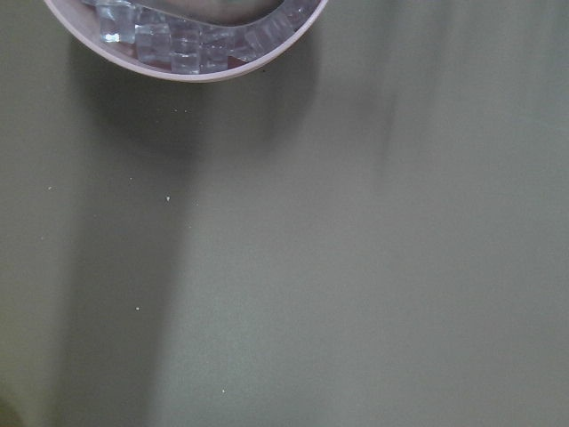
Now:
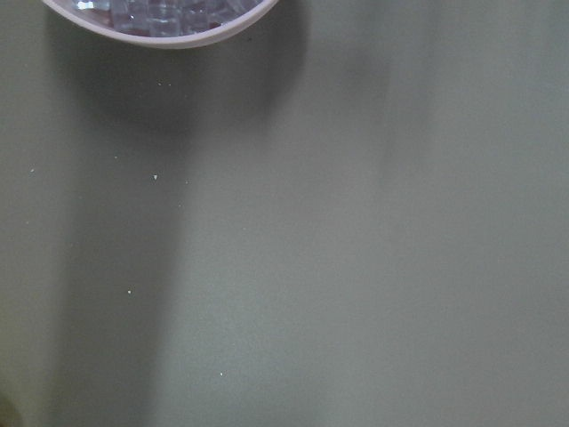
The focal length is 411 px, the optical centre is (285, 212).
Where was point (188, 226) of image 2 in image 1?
[197, 246]
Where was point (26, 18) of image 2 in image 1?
[51, 43]
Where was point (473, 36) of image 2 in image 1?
[474, 77]
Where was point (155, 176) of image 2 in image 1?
[167, 198]
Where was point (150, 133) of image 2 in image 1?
[165, 157]
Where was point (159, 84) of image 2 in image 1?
[176, 110]
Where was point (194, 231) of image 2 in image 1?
[202, 252]
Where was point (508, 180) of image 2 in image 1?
[504, 213]
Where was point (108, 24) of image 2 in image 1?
[131, 55]
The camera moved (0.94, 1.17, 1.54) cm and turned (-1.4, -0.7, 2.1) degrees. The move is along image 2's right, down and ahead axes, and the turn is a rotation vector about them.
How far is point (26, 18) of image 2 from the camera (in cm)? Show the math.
Match in image 1: (51, 43)
Lens distortion: small
Without the rotation = (51, 43) rotated by (1.4, 0.7, -2.1) degrees = (49, 41)
Shift in x = 49 - 26 = 23 px
Pixels from centre = 49 - 285 = -236 px
Depth = (focal length · move right - pixels from centre · move ahead) / shift = (411 · 0.94 - (-236) · 1.54) / 23 = (386.34 - (-363.44)) / 23 = 749.78 / 23 = 32.6 cm
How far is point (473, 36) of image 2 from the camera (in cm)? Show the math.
Match in image 1: (474, 77)
Lens distortion: small
Without the rotation = (474, 77) rotated by (1.4, 0.7, -2.1) degrees = (476, 58)
Shift in y = 58 - 36 = 22 px
Pixels from centre = 58 - 212 = -154 px
Depth = (focal length · move down - pixels from centre · move ahead) / shift = (411 · 1.17 - (-154) · 1.54) / 22 = (480.87 - (-237.16)) / 22 = 718.03 / 22 = 32.6 cm
